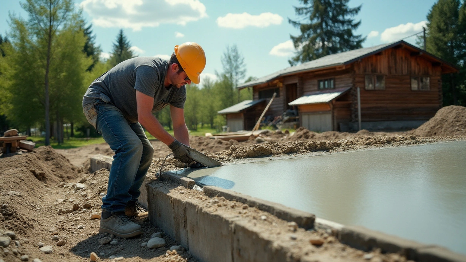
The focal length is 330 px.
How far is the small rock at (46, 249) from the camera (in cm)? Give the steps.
Endpoints: (39, 250), (52, 248)
True size ≈ 10.1 cm
Apparent size = √((52 − 39)² + (250 − 248)²) = 13 px
Distance from the camera = focal length × true size / apparent size = 330 × 10.1 / 13 = 256.4 cm
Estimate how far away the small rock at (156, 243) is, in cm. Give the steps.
Endpoints: (146, 245), (165, 240)
True size ≈ 14.5 cm
Apparent size = √((165 − 146)² + (245 − 240)²) = 20 px
Distance from the camera = focal length × true size / apparent size = 330 × 14.5 / 20 = 239.2 cm
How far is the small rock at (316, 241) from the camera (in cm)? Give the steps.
Endpoints: (309, 242), (324, 242)
True size ≈ 6.6 cm
Apparent size = 324 − 309 = 15 px
Distance from the camera = focal length × true size / apparent size = 330 × 6.6 / 15 = 145.2 cm
